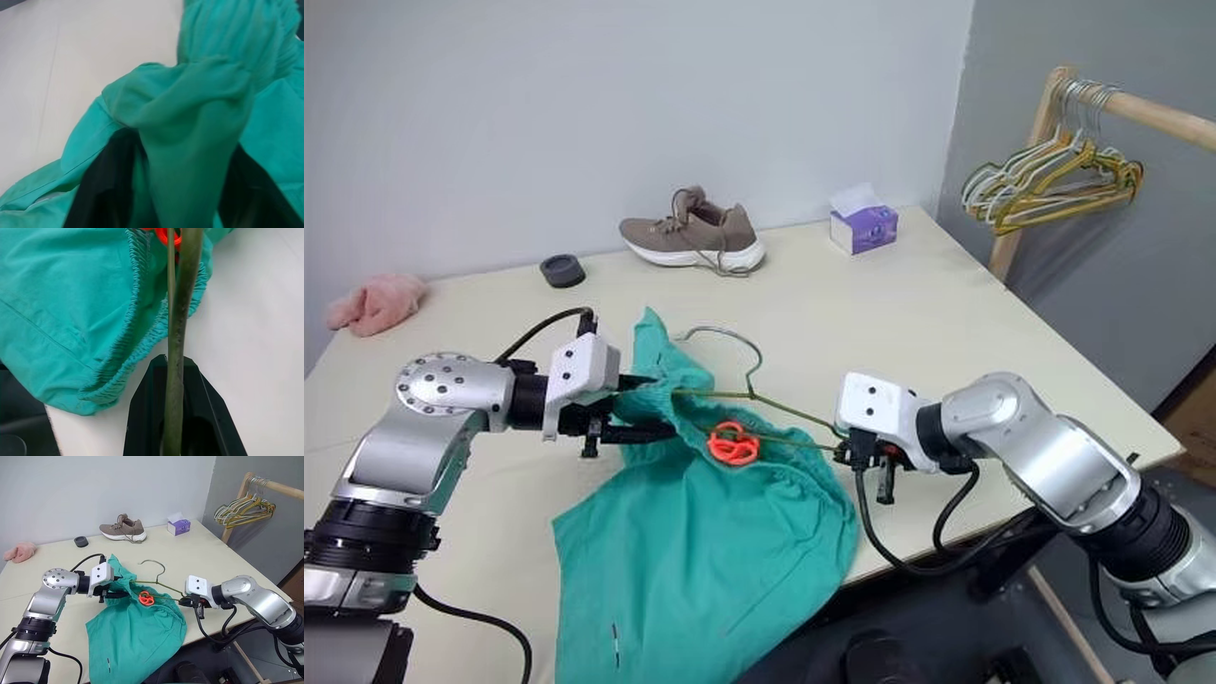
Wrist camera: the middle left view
the depth at point [11, 302], in inches? A rough figure will do. Don't use digits. Answer: Six inches
Give me the depth of point [187, 364]. [inches] A rough figure will do. Don't use digits. Answer: Three inches
What's the z-distance of point [45, 259] from the camera, in inches? A rough figure will do. Don't use digits. Answer: Six inches
How far away from the viewer does point [41, 244] sit, in inches? A rough figure will do. Don't use digits. Answer: Six inches
Where along the depth axis is point [50, 322], counting from the camera, in inches? A rough figure will do. Don't use digits. Answer: Six inches
Between point [50, 322] and point [187, 364], what's the distance, in inches? A rough figure will do. Don't use digits. Answer: Five inches
